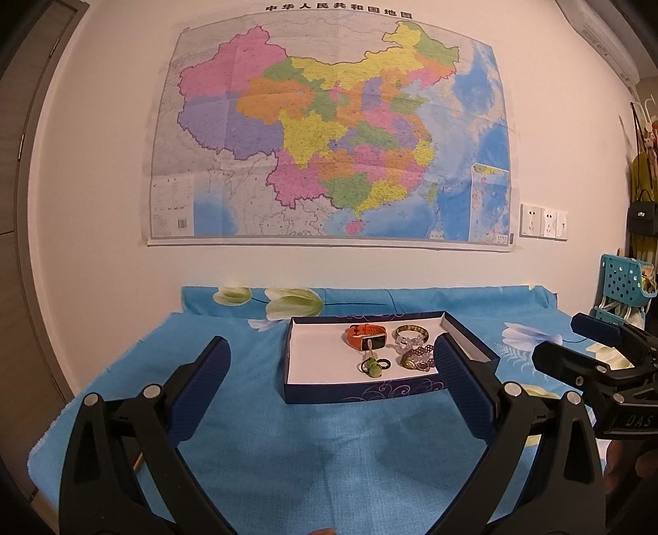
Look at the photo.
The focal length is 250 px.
**Are the camera and the green pendant located at (372, 367) less than 0.2 m apart?**
No

**What's the camera depth reading for the point at (508, 159)? Tell me briefly.**
The point at (508, 159) is at a depth of 0.495 m.

**How far away does the point at (326, 137) sit from the point where this was shot? Tell me briefly.**
The scene depth at the point at (326, 137) is 0.477 m.

**What is the Euclidean distance between the shallow dark blue box located at (362, 393) and the large map located at (329, 132)? Answer in a sentence.**
The actual distance between the shallow dark blue box located at (362, 393) and the large map located at (329, 132) is close to 0.475 m.

**Checking: how far is the blue flowered cloth located at (313, 449) from the green pendant located at (372, 367)? Answer in a sentence.**
A string stretched from the blue flowered cloth located at (313, 449) to the green pendant located at (372, 367) would measure 0.151 m.

**Need to know how much deeper the large map located at (329, 132) is than the blue flowered cloth located at (313, 449). Answer in a sentence.**
The depth of the large map located at (329, 132) exceeds that of the blue flowered cloth located at (313, 449) by 0.275 m.

**Need depth of the point at (316, 454) from the camera. Tell me briefly.**
The point at (316, 454) is at a depth of 0.193 m.

